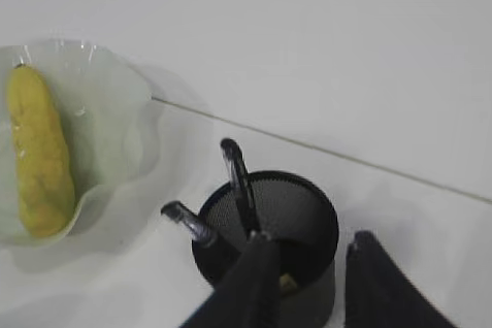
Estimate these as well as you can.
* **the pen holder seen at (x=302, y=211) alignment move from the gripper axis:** left 0.1 centimeters / down 10.7 centimeters
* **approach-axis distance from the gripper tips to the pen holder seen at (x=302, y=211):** 18.4 centimeters
